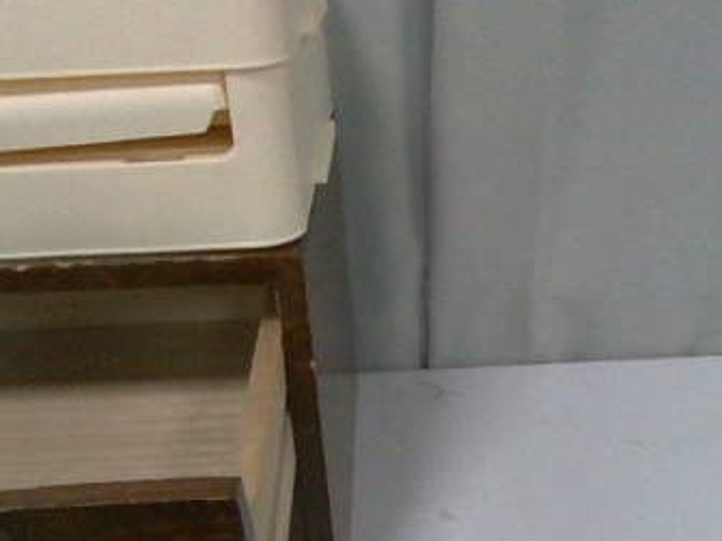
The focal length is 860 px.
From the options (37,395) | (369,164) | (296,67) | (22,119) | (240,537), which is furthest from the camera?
(369,164)

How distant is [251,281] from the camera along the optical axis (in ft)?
1.12

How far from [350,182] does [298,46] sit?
0.24m

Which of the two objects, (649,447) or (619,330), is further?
(619,330)

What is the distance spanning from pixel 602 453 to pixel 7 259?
399 millimetres

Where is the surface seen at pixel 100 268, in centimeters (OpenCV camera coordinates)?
(-9.9, 0.0, 33.6)

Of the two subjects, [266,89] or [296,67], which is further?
[296,67]

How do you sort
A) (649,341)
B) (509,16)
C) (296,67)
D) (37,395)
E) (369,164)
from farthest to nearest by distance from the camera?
(649,341)
(369,164)
(509,16)
(37,395)
(296,67)

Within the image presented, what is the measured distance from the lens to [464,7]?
537mm

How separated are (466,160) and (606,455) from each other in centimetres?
22.2

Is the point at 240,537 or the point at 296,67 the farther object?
the point at 296,67

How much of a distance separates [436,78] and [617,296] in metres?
0.21

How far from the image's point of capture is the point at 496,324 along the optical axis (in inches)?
25.62

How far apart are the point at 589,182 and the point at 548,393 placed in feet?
0.54

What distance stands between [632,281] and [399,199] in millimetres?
184

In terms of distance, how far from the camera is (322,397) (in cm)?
36.9

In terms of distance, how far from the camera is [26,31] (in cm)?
30.3

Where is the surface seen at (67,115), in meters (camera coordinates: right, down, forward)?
(-0.103, -0.054, 0.317)

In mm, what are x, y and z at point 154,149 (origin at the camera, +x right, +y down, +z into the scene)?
(-77, -44, 333)

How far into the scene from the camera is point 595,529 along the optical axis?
499 millimetres

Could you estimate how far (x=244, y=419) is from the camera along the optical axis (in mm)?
290

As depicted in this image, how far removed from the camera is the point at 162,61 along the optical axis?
1.011ft

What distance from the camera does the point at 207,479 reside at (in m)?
0.23
